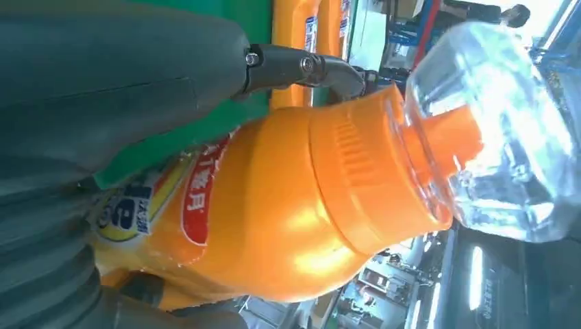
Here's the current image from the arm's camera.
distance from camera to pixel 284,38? 0.421 m
